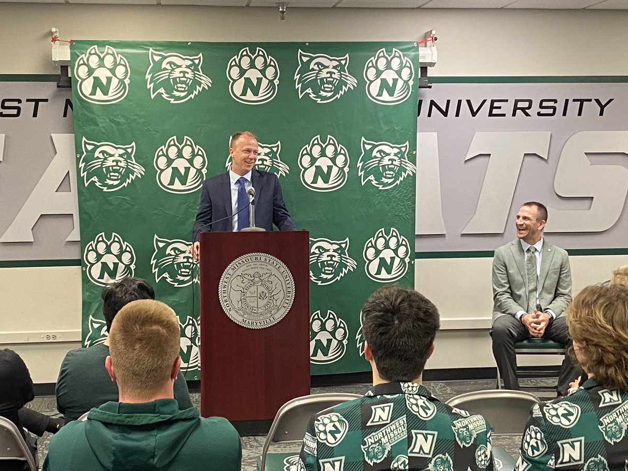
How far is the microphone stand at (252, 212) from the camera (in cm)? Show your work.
Edges: (252, 194), (252, 231)
Real size ≈ 20.3 cm
Apparent size = 231 − 194 = 37 px
Focal length ≈ 710 px
Depth = focal length × real size ÷ apparent size = 710 × 20.3 ÷ 37 = 389.5 cm
